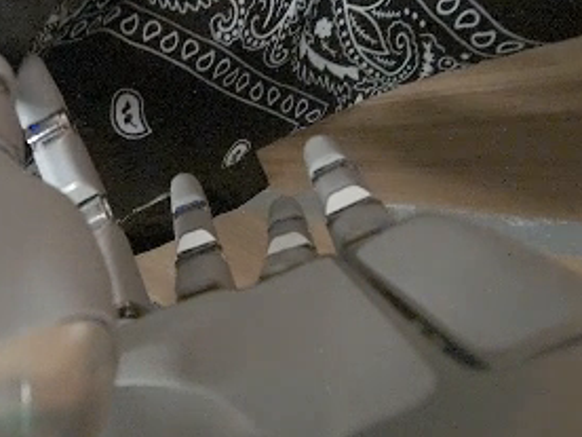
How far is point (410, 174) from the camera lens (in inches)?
11.95

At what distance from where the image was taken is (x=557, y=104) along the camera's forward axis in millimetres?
236

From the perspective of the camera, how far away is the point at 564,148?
246mm

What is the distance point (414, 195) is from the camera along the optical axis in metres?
0.311

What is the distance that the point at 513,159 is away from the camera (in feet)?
0.858

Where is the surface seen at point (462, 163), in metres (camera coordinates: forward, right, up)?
(0.279, 0.081, 0.027)

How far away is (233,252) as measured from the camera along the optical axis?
1.671 ft

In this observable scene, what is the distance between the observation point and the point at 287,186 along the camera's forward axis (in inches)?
14.87

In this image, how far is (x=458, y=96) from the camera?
25.9 cm

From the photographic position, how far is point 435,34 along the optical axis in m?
0.207
